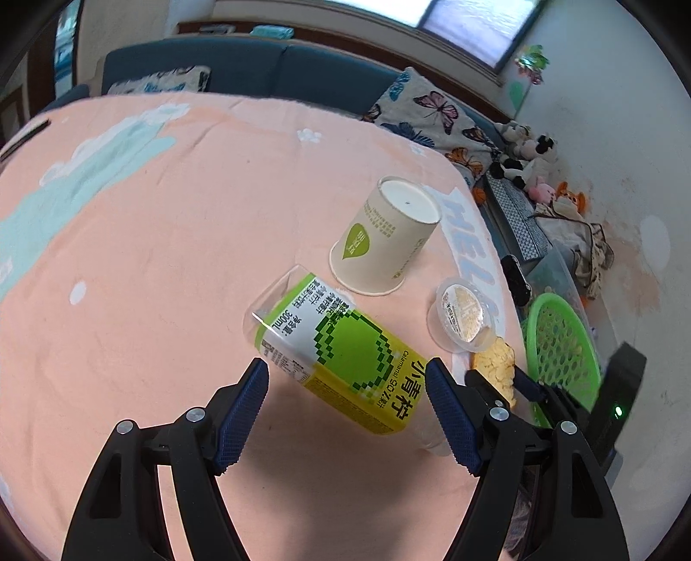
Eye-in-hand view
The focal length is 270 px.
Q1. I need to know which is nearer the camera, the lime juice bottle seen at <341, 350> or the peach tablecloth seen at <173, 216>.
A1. the lime juice bottle

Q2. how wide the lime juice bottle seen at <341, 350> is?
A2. 58 millimeters

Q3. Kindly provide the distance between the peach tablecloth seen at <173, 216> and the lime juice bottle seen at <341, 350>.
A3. 193 millimeters

